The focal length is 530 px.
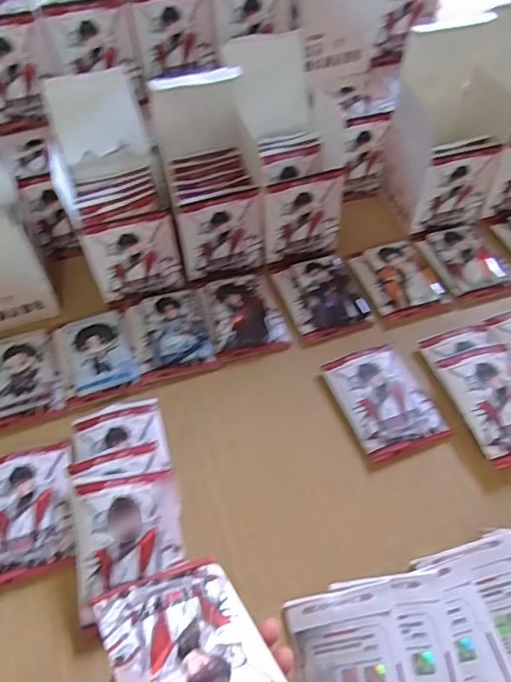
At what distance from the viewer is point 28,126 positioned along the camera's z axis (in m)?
0.565

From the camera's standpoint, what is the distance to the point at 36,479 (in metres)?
0.423

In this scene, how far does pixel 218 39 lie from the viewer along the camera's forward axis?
56.2cm

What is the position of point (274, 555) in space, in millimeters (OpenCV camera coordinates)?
(14, 159, 391)

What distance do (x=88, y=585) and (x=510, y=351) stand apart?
399mm

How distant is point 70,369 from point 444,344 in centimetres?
34.9

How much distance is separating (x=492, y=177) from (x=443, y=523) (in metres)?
0.363

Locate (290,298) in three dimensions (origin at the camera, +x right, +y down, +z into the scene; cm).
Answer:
(3.6, -4.4, 53.8)

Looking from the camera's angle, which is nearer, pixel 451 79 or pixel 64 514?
pixel 64 514

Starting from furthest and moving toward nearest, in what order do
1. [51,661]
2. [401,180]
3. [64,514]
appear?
[401,180] > [64,514] > [51,661]

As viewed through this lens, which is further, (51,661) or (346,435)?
(346,435)

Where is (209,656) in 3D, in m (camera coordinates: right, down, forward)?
(-0.022, 0.152, 0.253)

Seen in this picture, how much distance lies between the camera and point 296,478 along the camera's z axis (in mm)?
433

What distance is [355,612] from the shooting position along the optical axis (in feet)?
1.135

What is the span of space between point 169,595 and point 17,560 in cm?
16.3

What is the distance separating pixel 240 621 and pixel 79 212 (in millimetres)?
370

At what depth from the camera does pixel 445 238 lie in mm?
572

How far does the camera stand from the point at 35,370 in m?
0.482

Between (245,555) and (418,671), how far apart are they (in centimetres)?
13.4

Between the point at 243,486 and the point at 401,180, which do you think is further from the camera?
the point at 401,180

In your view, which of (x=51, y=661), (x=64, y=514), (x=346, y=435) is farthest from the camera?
(x=346, y=435)

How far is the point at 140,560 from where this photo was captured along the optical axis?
1.220 feet

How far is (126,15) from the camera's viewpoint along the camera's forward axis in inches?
20.97
